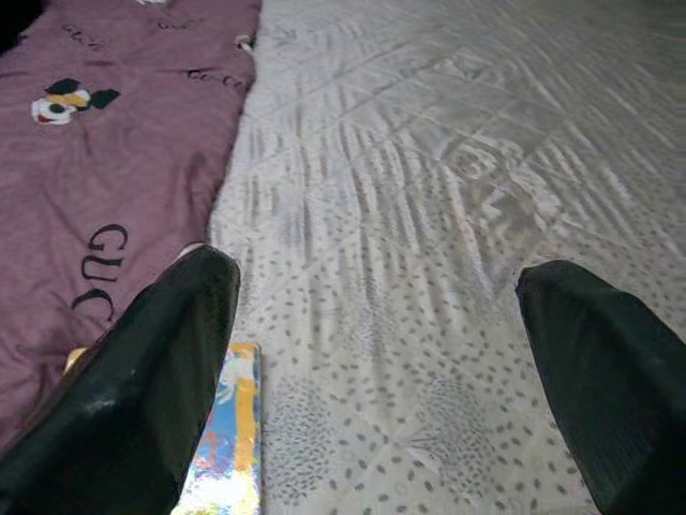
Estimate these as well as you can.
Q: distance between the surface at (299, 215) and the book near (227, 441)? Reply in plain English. My estimate is 295 mm.
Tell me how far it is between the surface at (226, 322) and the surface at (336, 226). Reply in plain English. roughly 468 mm
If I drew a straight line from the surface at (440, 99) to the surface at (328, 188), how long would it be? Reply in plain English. approx 331 mm
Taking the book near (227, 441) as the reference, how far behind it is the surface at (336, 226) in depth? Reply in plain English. Around 194 mm, I think.
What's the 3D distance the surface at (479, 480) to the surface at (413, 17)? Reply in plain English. They're about 1026 mm apart.
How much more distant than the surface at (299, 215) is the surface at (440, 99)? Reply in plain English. It's 225 mm farther away.
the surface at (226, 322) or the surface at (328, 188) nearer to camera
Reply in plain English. I'd say the surface at (226, 322).
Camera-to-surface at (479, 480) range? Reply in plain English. 369 mm or so.
